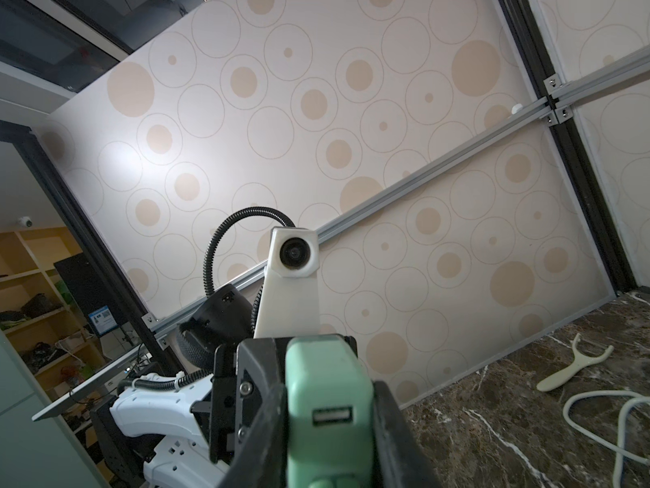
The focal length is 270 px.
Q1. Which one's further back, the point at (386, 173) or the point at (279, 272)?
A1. the point at (386, 173)

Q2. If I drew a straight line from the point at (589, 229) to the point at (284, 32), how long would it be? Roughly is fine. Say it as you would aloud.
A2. seven hundred ninety millimetres

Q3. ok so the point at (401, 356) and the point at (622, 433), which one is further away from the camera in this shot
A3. the point at (401, 356)

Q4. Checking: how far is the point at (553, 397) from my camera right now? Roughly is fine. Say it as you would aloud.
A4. four hundred sixty-eight millimetres

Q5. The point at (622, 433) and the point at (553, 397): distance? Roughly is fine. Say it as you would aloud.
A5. one hundred fourteen millimetres

